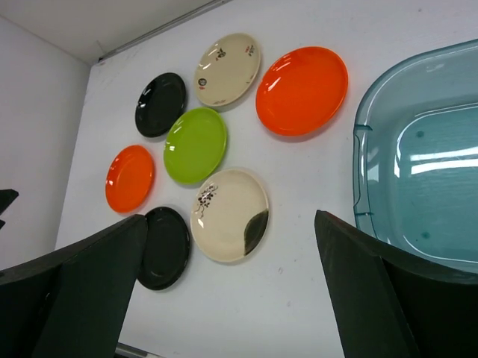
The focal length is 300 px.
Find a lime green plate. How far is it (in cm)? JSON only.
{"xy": [195, 148], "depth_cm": 56.1}
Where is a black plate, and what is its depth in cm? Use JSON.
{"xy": [161, 102], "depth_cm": 64.3}
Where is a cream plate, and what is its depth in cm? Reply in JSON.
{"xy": [229, 214], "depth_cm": 48.9}
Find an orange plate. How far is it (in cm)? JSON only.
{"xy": [302, 89], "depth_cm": 46.7}
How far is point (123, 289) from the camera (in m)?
0.121
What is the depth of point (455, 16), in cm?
38.0
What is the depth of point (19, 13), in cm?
72.9
